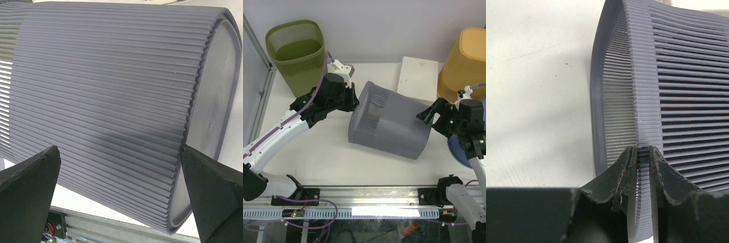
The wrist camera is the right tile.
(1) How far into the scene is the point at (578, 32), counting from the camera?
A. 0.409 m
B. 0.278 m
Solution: A
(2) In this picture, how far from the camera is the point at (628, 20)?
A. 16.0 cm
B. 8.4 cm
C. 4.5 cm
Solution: A
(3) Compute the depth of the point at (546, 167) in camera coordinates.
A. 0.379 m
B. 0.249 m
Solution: A
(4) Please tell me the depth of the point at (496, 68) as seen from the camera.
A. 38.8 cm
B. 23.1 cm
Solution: A
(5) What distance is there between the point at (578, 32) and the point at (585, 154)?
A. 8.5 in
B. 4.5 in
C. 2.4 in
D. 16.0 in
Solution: A
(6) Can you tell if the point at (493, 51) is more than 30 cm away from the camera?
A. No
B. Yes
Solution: B
